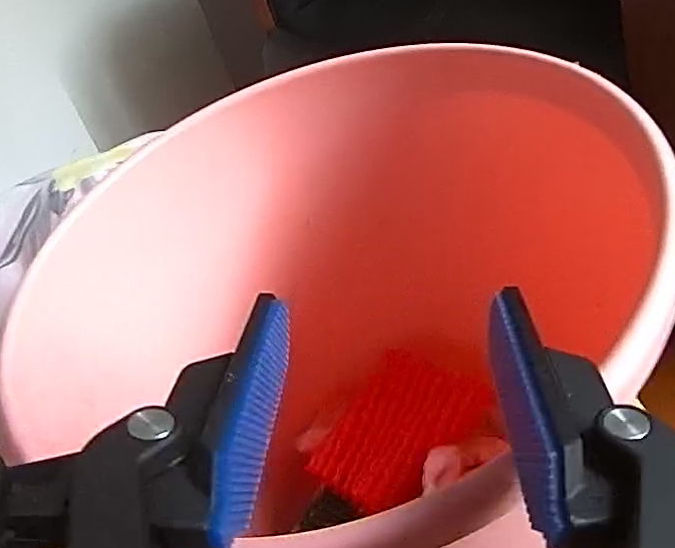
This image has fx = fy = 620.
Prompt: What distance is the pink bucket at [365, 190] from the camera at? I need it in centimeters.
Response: The camera is 28.5 cm from the pink bucket at [365, 190].

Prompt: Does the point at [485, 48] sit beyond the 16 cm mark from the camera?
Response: Yes

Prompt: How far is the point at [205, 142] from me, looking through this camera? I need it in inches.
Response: 10.6 in from the camera.

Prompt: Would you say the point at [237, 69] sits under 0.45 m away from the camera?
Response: No

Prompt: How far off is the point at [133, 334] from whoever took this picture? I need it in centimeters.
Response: About 24.8 cm.

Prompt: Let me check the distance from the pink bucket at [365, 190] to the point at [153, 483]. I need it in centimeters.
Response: My estimate is 22.2 cm.

